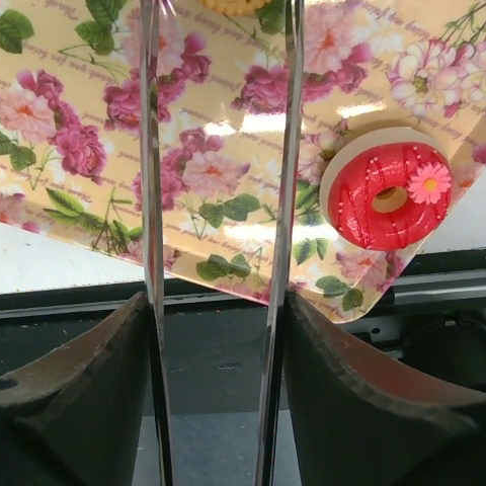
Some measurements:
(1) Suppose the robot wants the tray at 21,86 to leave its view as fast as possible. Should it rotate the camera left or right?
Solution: right
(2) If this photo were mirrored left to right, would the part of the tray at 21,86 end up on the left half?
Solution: no
